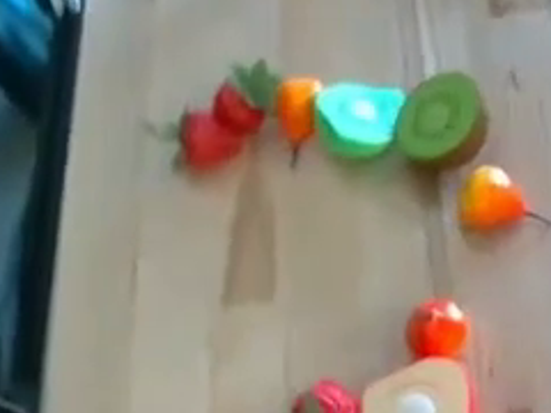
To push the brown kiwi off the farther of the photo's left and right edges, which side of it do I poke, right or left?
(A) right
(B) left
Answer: A
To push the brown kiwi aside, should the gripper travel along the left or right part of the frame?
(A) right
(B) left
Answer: A
